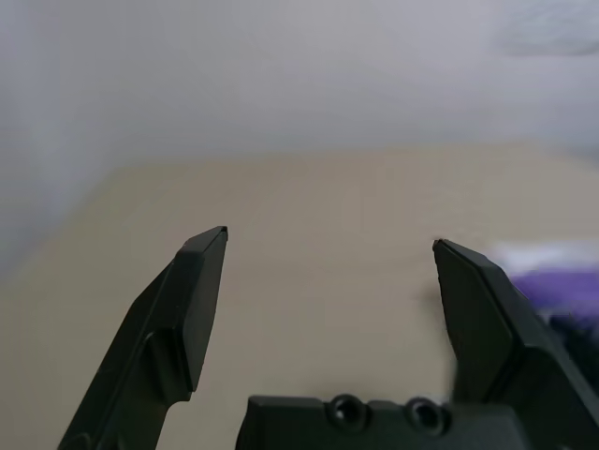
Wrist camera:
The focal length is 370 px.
**Question:** If you measured straight from the surface at (328, 22) to the surface at (299, 25) with a ruler, what would you get?
[A] 7.0 cm
[B] 4.1 cm
**Answer:** A

**Question:** Measured from the camera, is the surface at (7, 385) farther than the surface at (60, 189)?
[A] No
[B] Yes
**Answer:** A

**Question:** In this picture, how far from the camera is the surface at (226, 205)?
[A] 217.9 cm
[B] 116.6 cm
[C] 62.4 cm
[D] 407.3 cm
**Answer:** C

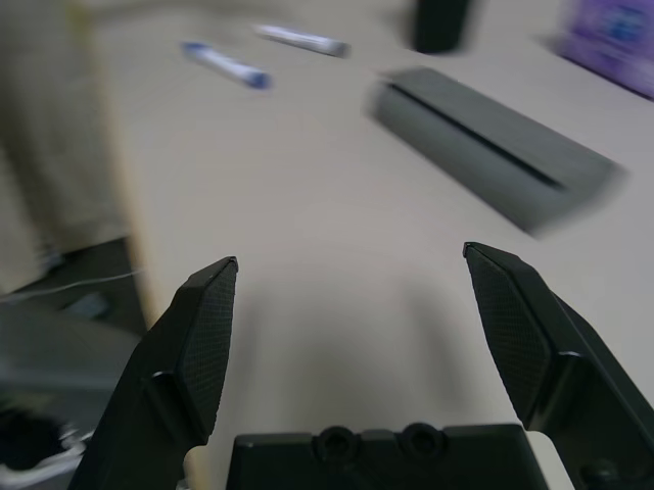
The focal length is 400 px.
**Question:** If you measured straight from the surface at (26, 289) to the surface at (524, 222) with a ruler, what would you get?
[A] 20.0 cm
[B] 127.6 cm
[C] 68.8 cm
[D] 37.2 cm
**Answer:** B

**Question:** Measured from the camera, is the surface at (118, 438) farther than the surface at (253, 384)?
[A] Yes
[B] No
**Answer:** B

**Question:** In this picture, how far from the camera is the surface at (528, 172)?
[A] 14.1 cm
[B] 21.8 cm
[C] 33.6 cm
[D] 9.2 cm
**Answer:** B

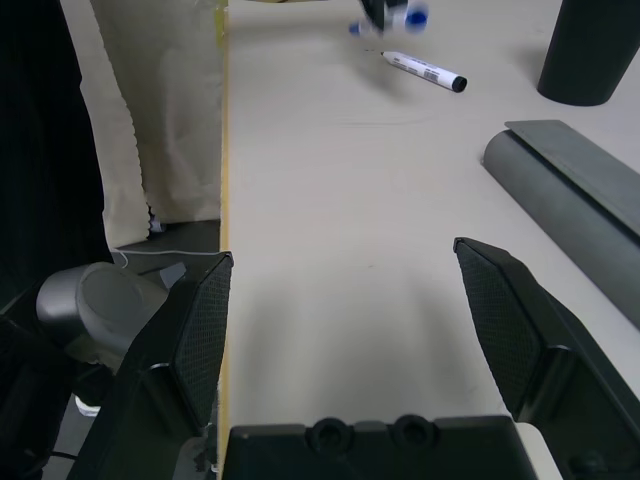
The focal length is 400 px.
**Question:** If you measured straight from the surface at (546, 312) to the surface at (526, 327) with a ruler, what would you get, in cm?
**Answer:** 0.6 cm

**Question:** Measured from the camera, is the surface at (524, 89) farther than the surface at (526, 327)?
[A] Yes
[B] No
**Answer:** A

**Question:** In this picture, how far from the camera is the surface at (271, 420)?
[A] 3.8 cm
[B] 15.3 cm
[C] 7.6 cm
[D] 1.9 cm
**Answer:** B

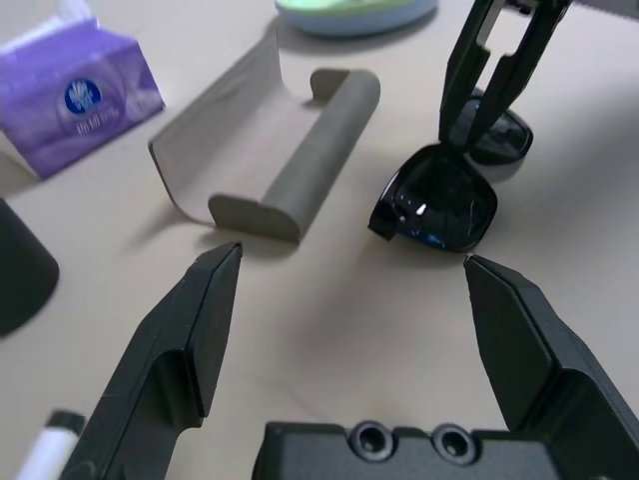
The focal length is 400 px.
**Question:** If you measured straight from the surface at (249, 122) to the surface at (142, 248) with a ruler, what would you get?
[A] 2.9 cm
[B] 12.3 cm
[C] 6.0 cm
[D] 1.4 cm
**Answer:** B

**Question:** Measured from the camera, is the surface at (249, 122) farther than the surface at (291, 347)?
[A] No
[B] Yes
**Answer:** B

**Question:** In this picture, how far from the camera is the surface at (562, 223)?
[A] 34.9 cm
[B] 20.7 cm
**Answer:** B

